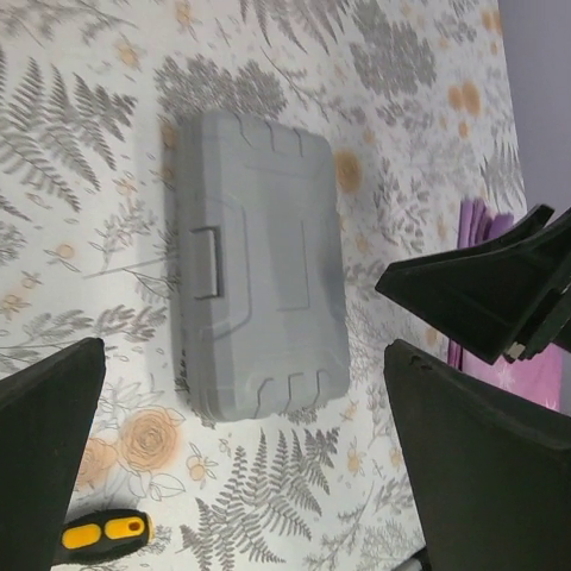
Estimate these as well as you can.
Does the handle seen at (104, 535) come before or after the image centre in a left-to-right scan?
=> Before.
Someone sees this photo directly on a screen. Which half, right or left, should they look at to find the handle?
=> Left.
